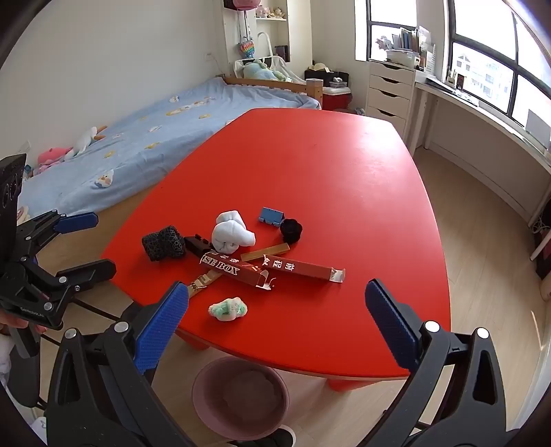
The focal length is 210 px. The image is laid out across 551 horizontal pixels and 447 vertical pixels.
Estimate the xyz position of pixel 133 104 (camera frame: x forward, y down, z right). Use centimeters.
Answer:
(120.6, -94.2, -111.5)

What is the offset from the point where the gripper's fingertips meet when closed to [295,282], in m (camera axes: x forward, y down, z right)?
(0.100, 0.029, 0.023)

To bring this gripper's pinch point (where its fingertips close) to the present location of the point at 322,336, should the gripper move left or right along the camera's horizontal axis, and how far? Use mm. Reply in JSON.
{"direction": "right", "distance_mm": 46}

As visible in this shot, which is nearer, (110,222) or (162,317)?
(162,317)

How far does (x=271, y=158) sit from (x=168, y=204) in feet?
0.73

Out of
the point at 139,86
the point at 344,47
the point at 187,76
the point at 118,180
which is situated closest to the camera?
the point at 118,180

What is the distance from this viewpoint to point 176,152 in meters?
0.65

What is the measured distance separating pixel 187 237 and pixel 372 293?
0.784ft

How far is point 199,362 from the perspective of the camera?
1.769 feet

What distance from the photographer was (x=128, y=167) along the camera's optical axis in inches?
22.90

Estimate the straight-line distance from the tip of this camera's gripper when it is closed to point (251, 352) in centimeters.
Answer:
10.2

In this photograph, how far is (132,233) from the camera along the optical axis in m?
0.30

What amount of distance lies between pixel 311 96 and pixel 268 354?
3.435ft

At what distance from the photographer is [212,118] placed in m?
0.86

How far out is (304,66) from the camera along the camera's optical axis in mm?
1754

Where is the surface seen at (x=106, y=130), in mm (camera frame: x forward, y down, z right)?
(1087, -689, -1249)

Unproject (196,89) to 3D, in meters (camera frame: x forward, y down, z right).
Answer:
(1.381, -1.075, -0.627)

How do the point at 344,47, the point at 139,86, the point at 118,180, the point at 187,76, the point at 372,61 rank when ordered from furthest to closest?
the point at 344,47 > the point at 187,76 > the point at 139,86 > the point at 372,61 > the point at 118,180

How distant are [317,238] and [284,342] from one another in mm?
138

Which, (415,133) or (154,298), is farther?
(415,133)

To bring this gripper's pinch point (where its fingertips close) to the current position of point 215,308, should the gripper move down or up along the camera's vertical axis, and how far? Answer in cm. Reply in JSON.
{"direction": "down", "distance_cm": 4.9}

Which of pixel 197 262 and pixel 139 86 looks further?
pixel 139 86

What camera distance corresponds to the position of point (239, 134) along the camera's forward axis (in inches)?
20.89

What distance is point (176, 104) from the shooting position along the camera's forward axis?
1.24 meters

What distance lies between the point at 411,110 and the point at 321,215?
4.271 feet

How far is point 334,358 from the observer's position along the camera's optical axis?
16.6 cm

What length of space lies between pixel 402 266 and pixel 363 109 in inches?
79.43
